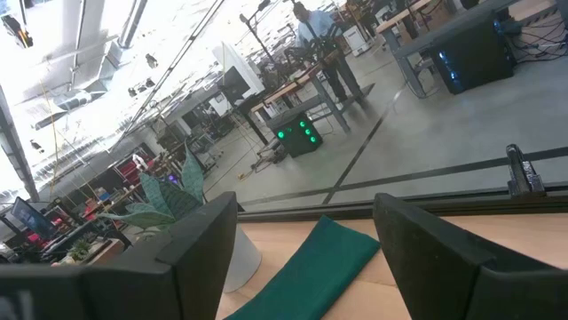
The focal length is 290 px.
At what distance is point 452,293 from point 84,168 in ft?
11.543

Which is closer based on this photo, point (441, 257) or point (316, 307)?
point (441, 257)

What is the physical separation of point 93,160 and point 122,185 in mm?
372

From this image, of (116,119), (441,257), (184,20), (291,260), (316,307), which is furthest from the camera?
(116,119)

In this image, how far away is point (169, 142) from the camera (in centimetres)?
301.8

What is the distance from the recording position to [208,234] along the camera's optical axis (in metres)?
0.073

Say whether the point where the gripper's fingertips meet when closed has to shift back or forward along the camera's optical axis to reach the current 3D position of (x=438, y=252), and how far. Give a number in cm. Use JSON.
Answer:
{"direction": "back", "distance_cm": 3.9}

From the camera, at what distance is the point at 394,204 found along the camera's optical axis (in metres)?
0.090

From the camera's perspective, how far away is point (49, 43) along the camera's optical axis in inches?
99.92

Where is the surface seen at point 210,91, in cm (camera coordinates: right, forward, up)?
(-70.6, 279.7, 65.7)

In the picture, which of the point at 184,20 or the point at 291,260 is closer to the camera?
the point at 291,260

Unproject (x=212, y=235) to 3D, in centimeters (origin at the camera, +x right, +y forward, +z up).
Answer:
(-1.9, 7.5, -2.0)

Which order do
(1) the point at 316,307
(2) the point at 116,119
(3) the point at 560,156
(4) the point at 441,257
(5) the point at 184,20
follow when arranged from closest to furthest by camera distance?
(4) the point at 441,257 → (1) the point at 316,307 → (3) the point at 560,156 → (5) the point at 184,20 → (2) the point at 116,119

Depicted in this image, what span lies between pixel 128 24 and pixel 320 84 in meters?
1.887

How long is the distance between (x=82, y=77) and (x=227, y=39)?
1494 millimetres

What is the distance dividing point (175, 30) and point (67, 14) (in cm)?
91.4

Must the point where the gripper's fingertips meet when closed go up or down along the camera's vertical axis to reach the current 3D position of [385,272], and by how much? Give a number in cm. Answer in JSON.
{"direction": "down", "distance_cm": 10.4}

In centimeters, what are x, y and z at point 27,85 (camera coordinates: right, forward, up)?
(-241.1, 266.3, 68.2)

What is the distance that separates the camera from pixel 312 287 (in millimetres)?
347

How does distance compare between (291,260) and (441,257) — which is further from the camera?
(291,260)

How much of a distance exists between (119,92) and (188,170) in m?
2.869

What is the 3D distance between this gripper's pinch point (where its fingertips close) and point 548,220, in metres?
0.261

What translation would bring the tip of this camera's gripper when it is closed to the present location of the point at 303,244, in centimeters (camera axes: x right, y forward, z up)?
(2.1, 32.0, -11.0)

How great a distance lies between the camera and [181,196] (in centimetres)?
42.7

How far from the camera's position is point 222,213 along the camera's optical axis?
8.3 cm

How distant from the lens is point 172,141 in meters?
3.015

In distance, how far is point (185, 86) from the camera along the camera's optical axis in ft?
9.223
